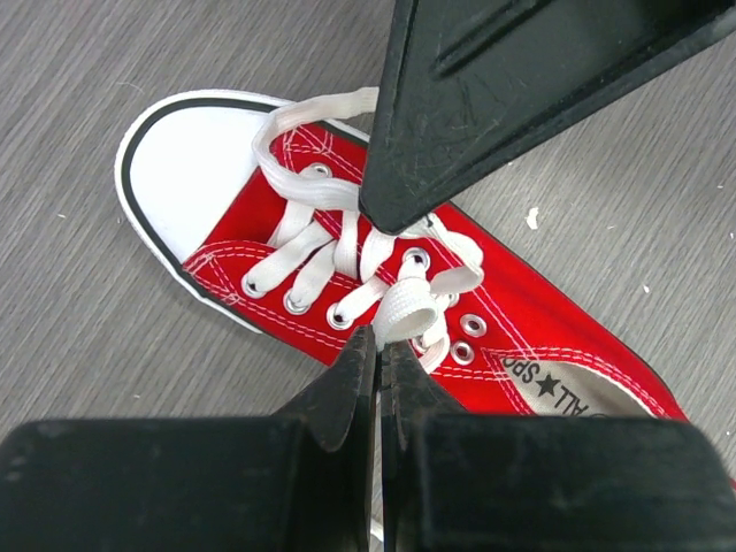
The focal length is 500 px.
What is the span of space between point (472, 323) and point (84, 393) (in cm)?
16.9

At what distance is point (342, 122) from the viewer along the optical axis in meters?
0.192

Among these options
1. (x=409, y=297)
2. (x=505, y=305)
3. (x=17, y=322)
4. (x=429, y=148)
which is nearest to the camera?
(x=429, y=148)

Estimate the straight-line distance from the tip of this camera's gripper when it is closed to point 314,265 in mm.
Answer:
41

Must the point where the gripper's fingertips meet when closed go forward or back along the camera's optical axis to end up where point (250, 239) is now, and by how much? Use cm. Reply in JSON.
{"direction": "forward", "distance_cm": 3.1}

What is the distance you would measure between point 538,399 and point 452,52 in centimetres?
13.6

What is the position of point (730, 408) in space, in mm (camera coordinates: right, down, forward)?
(171, 63, 226)

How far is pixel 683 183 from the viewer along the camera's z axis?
0.749 feet

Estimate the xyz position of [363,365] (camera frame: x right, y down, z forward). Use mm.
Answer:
(-1, 20, 110)

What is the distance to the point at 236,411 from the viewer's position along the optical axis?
220 millimetres

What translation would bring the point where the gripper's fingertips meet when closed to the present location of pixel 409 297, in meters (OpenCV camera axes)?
(0.009, -0.013, -0.020)

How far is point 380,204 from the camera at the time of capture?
11.4 centimetres

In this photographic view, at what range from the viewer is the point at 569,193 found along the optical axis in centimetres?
22.7

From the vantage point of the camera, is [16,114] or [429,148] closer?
[429,148]

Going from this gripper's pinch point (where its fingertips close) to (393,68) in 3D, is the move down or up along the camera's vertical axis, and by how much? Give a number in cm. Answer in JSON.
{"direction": "up", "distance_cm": 6.2}

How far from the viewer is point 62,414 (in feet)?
0.715

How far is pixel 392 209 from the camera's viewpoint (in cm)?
11.4

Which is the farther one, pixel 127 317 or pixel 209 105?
pixel 127 317

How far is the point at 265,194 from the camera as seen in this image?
18.1 centimetres

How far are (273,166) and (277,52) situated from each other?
0.082 meters

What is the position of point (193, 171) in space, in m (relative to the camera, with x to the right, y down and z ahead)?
(-0.062, -0.037, 0.178)

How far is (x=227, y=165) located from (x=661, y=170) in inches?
7.69

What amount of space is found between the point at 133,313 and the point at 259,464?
210mm

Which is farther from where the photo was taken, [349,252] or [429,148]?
[349,252]

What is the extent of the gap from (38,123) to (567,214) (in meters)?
0.240

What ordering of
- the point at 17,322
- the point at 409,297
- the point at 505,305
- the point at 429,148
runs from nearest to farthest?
1. the point at 429,148
2. the point at 409,297
3. the point at 505,305
4. the point at 17,322

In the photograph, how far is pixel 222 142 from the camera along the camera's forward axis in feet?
0.591
